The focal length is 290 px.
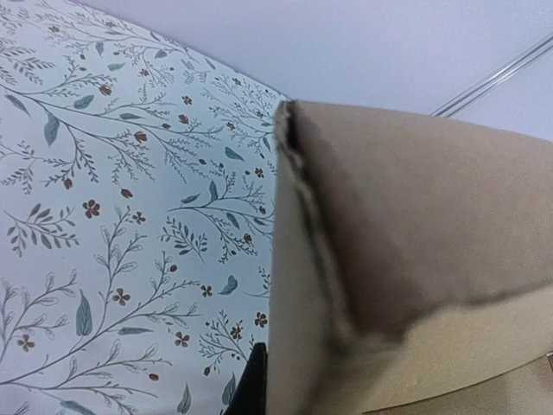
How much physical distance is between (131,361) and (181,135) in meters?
0.253

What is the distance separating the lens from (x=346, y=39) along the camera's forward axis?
0.490 meters

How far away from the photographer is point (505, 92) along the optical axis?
0.609 meters

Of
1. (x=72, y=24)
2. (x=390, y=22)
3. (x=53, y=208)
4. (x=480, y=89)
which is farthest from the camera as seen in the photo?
(x=480, y=89)

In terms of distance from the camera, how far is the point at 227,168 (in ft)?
1.206

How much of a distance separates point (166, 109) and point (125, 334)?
0.262 m

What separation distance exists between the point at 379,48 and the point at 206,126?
40.0cm

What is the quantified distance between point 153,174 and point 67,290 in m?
0.146

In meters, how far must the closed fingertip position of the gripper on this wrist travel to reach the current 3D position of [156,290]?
0.173

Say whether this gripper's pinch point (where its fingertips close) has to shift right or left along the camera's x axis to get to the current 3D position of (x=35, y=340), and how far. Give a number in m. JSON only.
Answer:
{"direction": "left", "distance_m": 0.166}

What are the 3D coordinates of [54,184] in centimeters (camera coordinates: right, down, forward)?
(-18.7, -1.6, 20.4)

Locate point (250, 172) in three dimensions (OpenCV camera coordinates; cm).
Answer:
(-3.2, -4.1, 39.4)

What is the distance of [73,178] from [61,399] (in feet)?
0.594

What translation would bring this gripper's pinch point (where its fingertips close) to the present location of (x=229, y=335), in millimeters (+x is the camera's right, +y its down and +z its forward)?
(-42, 73, 165)

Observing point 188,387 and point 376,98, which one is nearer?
point 188,387

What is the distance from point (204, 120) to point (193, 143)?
1.99 inches

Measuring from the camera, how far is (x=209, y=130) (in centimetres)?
37.7

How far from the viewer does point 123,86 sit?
30.3cm

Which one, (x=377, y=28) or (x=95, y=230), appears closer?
(x=95, y=230)

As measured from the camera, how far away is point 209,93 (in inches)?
16.34

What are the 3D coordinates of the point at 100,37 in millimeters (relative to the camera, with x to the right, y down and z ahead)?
(-234, -223, 307)

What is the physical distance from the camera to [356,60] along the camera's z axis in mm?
542

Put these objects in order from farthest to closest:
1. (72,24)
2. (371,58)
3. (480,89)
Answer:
(480,89)
(371,58)
(72,24)

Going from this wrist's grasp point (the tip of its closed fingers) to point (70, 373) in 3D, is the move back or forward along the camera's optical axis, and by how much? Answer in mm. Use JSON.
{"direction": "forward", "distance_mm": 57}

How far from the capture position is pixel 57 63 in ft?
0.807

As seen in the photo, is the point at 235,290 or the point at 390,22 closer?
the point at 235,290

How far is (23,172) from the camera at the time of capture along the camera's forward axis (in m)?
0.185
